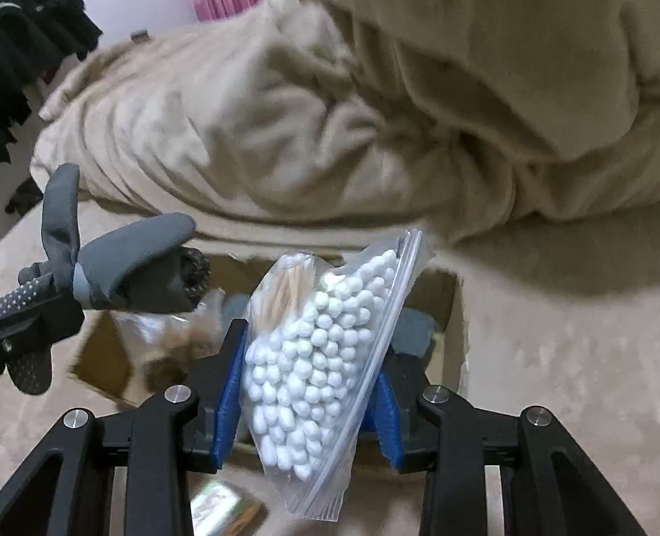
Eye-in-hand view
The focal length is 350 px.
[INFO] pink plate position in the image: no pink plate visible
